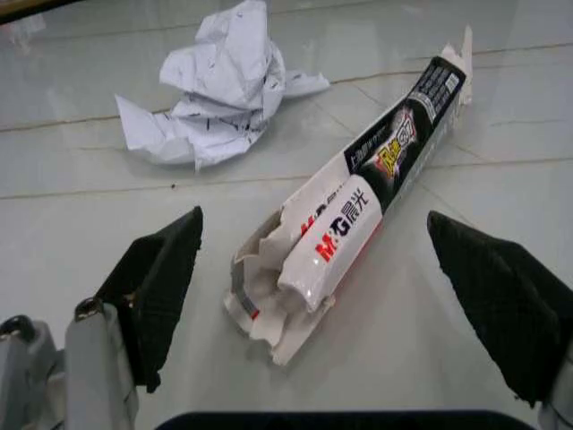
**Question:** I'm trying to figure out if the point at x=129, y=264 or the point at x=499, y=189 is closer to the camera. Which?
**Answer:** That would be the point at x=129, y=264.

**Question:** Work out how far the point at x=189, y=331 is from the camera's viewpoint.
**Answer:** 11.6 centimeters.

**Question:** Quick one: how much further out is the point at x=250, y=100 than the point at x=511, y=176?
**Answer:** Approximately 4.4 centimeters.

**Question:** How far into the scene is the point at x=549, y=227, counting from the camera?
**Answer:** Roughly 12.8 centimeters from the viewpoint.

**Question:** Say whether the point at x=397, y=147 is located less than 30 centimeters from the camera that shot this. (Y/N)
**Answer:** Y

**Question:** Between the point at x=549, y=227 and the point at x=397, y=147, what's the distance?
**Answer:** It comes to 7.1 centimeters.

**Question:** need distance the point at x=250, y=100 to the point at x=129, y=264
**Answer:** About 13.2 centimeters, straight-line.

